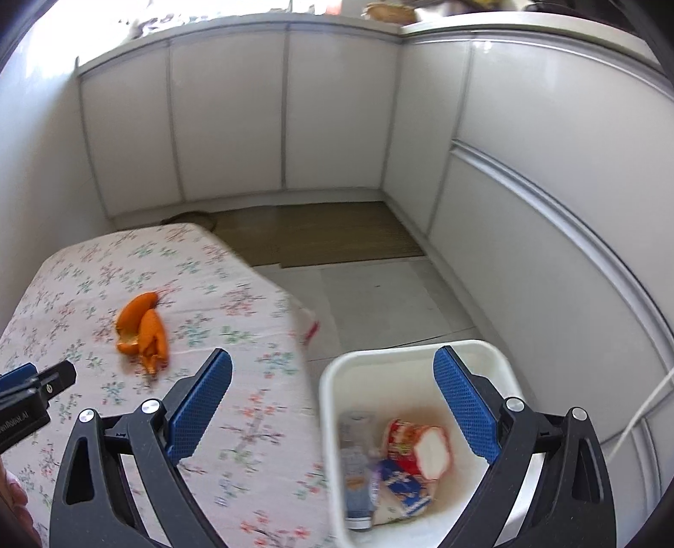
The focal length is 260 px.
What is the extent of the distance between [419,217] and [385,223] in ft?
0.649

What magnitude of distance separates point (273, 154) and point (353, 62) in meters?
0.448

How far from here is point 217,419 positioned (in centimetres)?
19.8

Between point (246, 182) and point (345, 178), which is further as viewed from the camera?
point (345, 178)

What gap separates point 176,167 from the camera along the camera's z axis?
77.4 cm

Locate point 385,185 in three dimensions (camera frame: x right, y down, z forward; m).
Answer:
(0.200, -0.364, 1.029)

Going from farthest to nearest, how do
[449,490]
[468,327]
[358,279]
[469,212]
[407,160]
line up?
[407,160] > [358,279] > [468,327] > [469,212] > [449,490]

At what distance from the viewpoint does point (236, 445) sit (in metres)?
0.182

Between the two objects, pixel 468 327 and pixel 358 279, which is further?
pixel 358 279

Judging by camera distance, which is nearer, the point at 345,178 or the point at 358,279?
the point at 358,279

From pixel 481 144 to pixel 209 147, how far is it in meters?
0.843

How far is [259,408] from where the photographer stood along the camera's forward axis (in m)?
0.213

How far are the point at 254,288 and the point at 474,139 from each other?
576mm

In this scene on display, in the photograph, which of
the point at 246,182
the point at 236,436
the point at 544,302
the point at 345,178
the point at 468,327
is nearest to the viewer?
the point at 236,436

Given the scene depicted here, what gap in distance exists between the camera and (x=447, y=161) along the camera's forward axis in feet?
2.029

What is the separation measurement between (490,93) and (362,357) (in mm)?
599

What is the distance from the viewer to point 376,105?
81.1 cm

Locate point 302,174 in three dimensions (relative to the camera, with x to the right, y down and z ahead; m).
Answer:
(-0.132, -0.377, 0.946)

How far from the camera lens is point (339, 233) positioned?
3.001ft

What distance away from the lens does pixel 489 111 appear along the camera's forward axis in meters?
0.426

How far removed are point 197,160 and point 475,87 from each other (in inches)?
35.30

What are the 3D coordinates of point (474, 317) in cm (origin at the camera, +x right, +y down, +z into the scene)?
(37.8, 11.7, 64.2)

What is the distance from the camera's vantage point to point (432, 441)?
323mm
